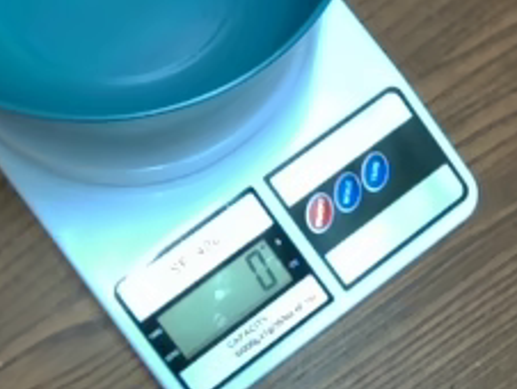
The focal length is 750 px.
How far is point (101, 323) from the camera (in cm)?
30.1
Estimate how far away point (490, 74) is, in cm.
33.1
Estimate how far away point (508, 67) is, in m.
0.332
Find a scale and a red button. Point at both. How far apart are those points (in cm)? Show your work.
Scale: at (239, 211), depth ≈ 29.0 cm
Red button: at (321, 204), depth ≈ 29.6 cm
Difference in the image plane ≈ 3.3 cm
Depth difference = 29.6 - 29.0 = 0.6 cm
Straight-line distance = sqrt(difference in the image plane^2 + depth difference^2) = sqrt(3.3^2 + 0.6^2) = 3.4 cm
